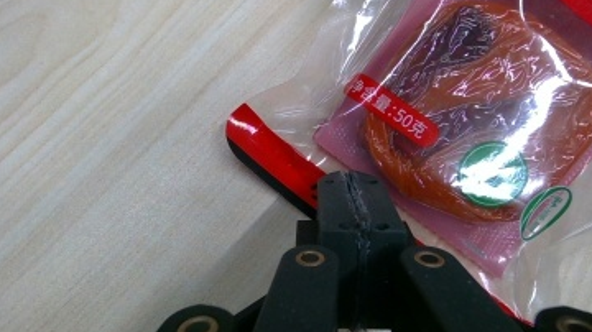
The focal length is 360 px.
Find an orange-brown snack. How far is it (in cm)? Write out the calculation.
Location: (481, 71)
Edge pixels: (412, 198), (548, 29)
Size in pixels = √((548 − 412)² + (198 − 29)²) = 217 px
Real size ≈ 6.1 cm
Depth = focal length × real size ÷ size in pixels = 360 × 6.1 ÷ 217 = 10.1 cm
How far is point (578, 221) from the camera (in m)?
0.109
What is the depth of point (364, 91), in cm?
10.1
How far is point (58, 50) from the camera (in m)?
0.122
